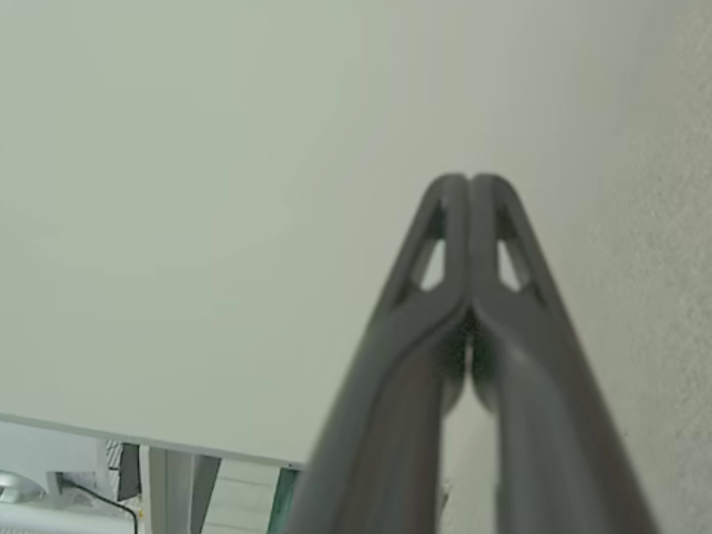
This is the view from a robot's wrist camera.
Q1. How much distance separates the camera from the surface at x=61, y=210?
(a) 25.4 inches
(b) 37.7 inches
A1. b

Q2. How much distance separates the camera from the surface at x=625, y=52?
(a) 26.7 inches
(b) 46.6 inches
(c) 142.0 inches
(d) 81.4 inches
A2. a

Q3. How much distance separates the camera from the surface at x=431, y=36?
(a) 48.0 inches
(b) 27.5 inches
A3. b

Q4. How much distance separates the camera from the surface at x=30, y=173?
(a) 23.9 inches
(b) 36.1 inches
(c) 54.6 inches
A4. b

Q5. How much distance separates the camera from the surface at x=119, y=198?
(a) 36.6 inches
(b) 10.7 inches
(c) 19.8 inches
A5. a

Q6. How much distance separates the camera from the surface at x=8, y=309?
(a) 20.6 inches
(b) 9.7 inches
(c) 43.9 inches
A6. c

